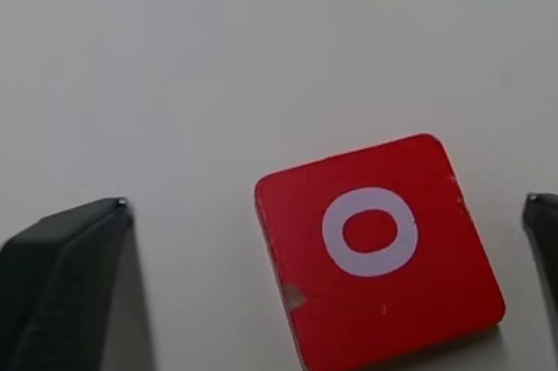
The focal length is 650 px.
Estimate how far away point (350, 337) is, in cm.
9.1
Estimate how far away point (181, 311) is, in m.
0.099
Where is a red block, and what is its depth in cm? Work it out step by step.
Location: (384, 275)
Opposite edges: (345, 154), (409, 352)
Size in pixels = sqrt((409 - 345)^2 + (352 - 154)^2) = 208 px
True size: about 3.0 cm
Distance = focal length * true size / size in pixels = 650 * 3.0 / 208 = 9.4 cm
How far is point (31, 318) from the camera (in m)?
0.065
